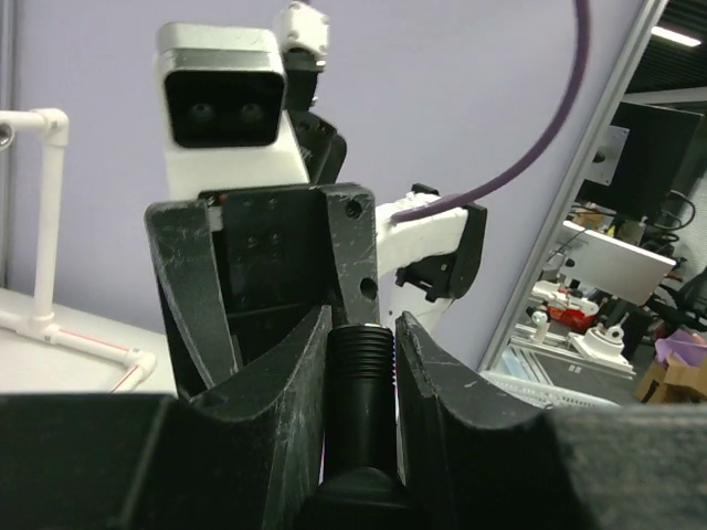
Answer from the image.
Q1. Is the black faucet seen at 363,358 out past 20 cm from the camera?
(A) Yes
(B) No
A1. B

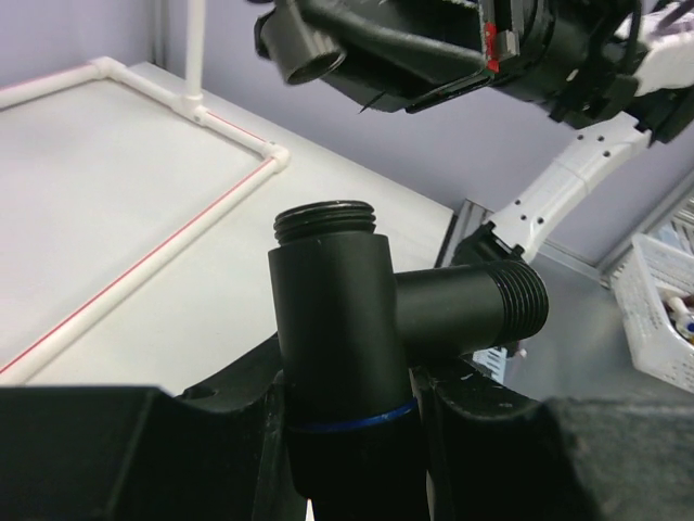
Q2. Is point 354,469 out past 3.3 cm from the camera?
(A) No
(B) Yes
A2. B

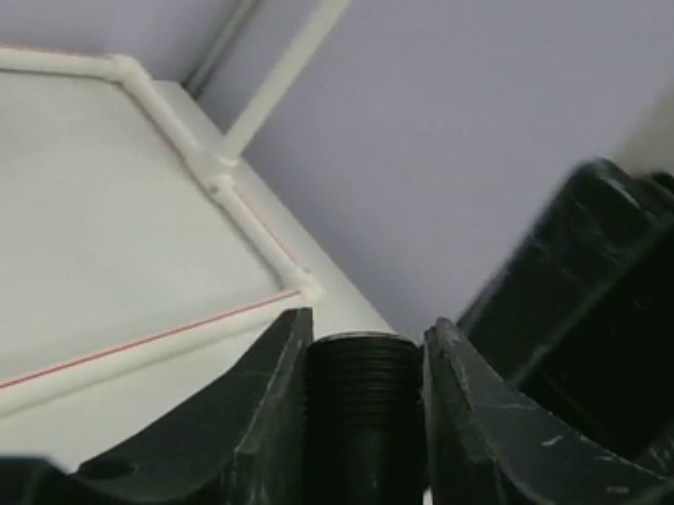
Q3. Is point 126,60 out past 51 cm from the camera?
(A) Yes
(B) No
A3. A

